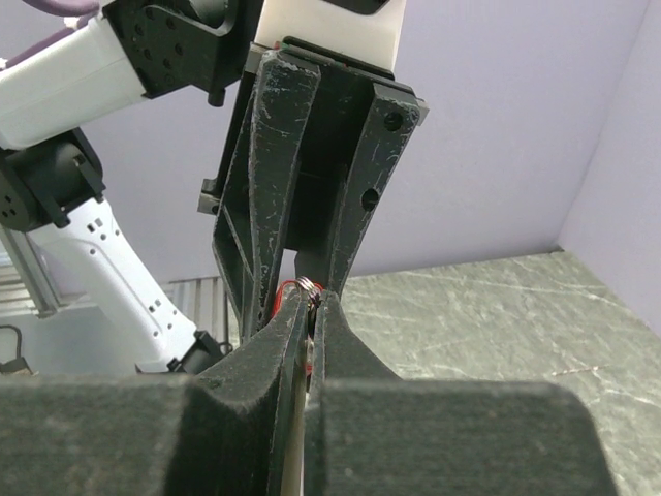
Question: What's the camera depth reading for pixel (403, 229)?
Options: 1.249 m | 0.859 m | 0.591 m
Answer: 0.859 m

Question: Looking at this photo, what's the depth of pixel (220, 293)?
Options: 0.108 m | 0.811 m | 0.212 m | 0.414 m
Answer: 0.811 m

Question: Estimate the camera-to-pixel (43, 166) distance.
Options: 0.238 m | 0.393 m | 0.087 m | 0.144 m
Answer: 0.393 m

